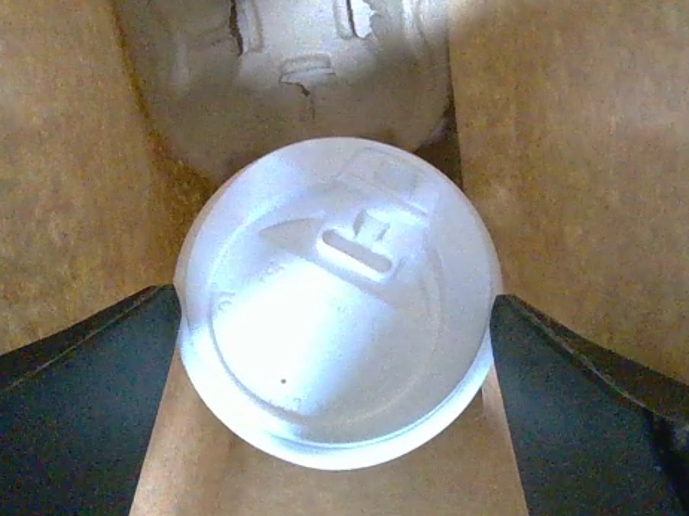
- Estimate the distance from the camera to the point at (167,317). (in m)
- Around 0.144 meters.
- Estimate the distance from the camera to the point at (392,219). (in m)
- Around 0.144 meters.
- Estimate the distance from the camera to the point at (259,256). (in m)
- Around 0.145 meters.
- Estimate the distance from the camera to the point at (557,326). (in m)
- Around 0.116 meters.
